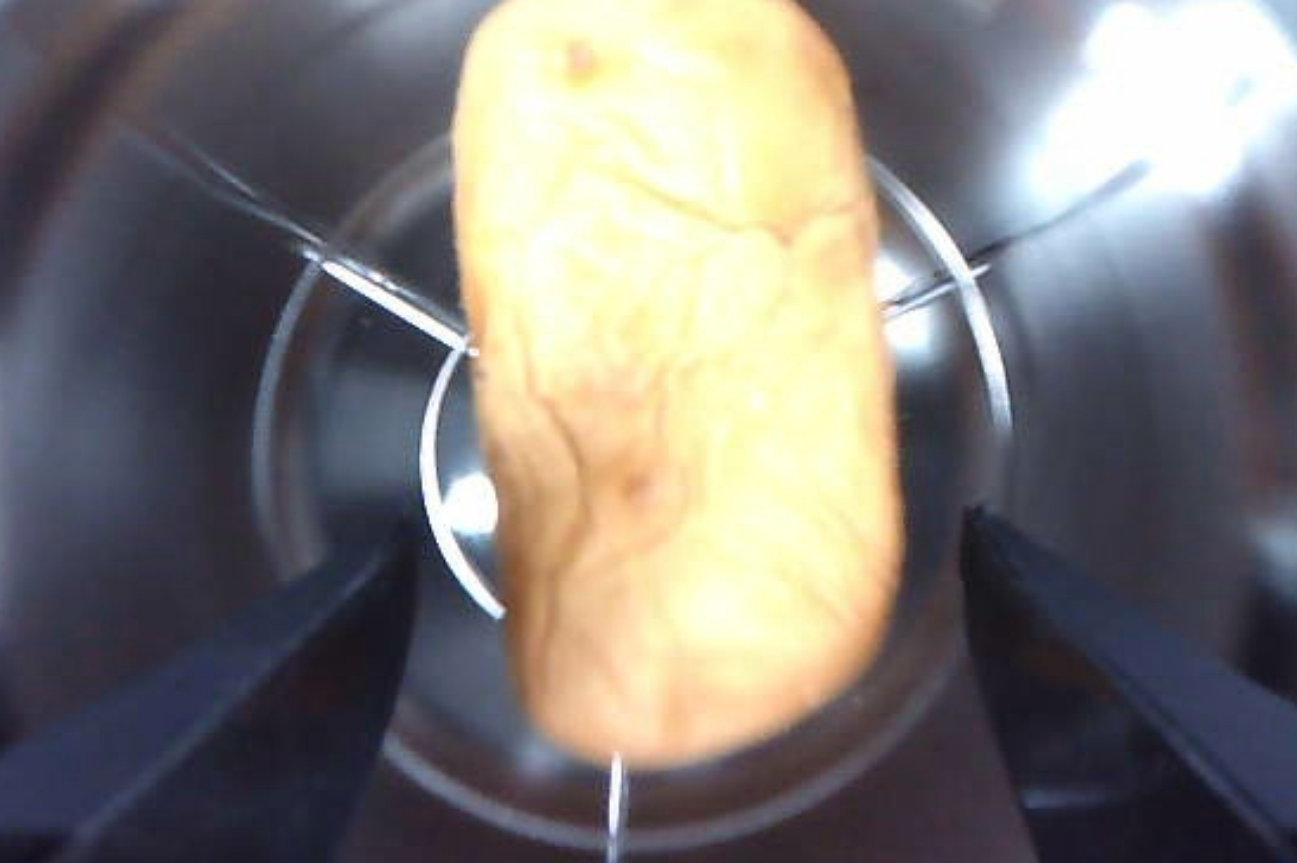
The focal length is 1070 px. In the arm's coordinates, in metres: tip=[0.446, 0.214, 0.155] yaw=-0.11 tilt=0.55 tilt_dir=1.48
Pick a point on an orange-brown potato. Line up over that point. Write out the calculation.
Orange-brown potato: at (674, 354)
Going straight down, the gripper lands at: (696, 549)
Gap right in the picture ≈ -0.002 m
Gap up in the picture ≈ 0.020 m
Picture right, in the arm's axes = (cos(yaw), sin(yaw)) = (cos(-0.11), sin(-0.11)) = (0.994, -0.110)
Picture up, in the arm's axes = (-sin(yaw), cos(yaw)) = (0.110, 0.994)
Move = gap right × picture right + gap up × picture up = -0.002 × (0.994, -0.110) + 0.020 × (0.110, 0.994) = (0.000, 0.020) m
New position = tip + move = (0.446, 0.214) + (0.000, 0.020) = (0.446, 0.234) m
Length of the move = √(0.000² + 0.020²) = 0.02000 m
Lined up already (within 0.02 m)? 0.02000 ≥ 0.02, so no
